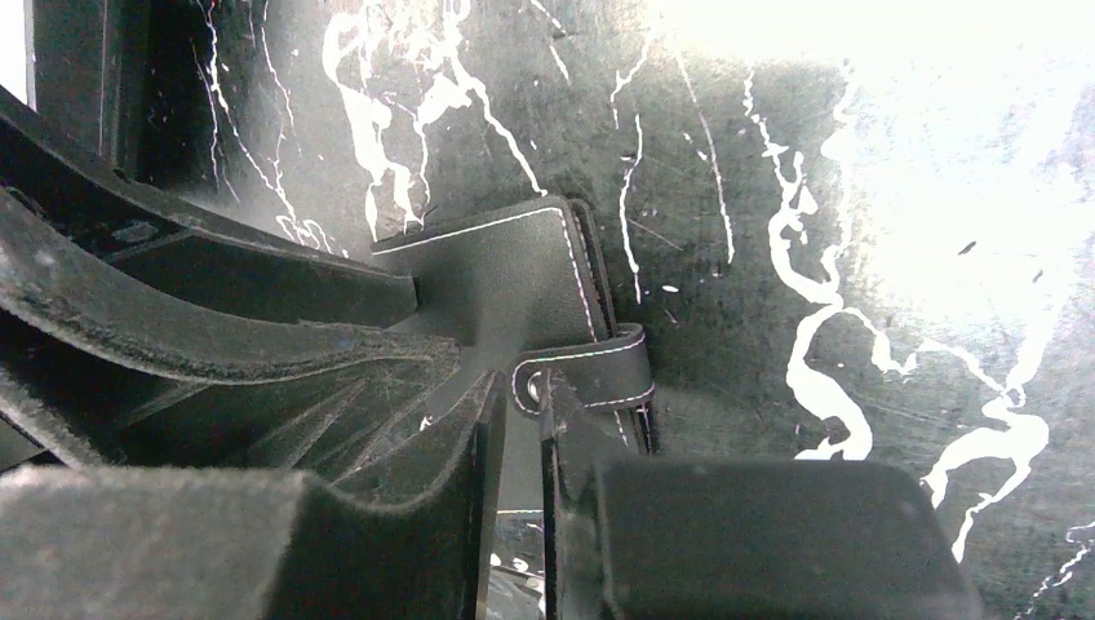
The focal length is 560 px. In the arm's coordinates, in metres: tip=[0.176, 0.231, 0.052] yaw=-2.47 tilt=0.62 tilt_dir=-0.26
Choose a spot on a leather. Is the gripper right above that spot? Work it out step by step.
Leather: pixel (606, 367)
Where the gripper would land: (552, 346)
Offset right in the image ≈ 0.017 m
Offset up in the image ≈ -0.002 m
Image right, in the arm's axes = (cos(yaw), sin(yaw)) = (cos(-2.47), sin(-2.47)) = (-0.783, -0.622)
Image up, in the arm's axes = (-sin(yaw), cos(yaw)) = (0.622, -0.783)
Move = offset right · image right + offset up · image up = 0.017 · (-0.783, -0.622) + (-0.002) · (0.622, -0.783) = (-0.015, -0.009) m
Goal = tip + move = (0.176, 0.231) + (-0.015, -0.009) = (0.161, 0.222) m
Length of the move = √((-0.015)² + (-0.009)²) = 0.017 m
Lined up (within 0.02 m)? 0.017 < 0.02, so yes
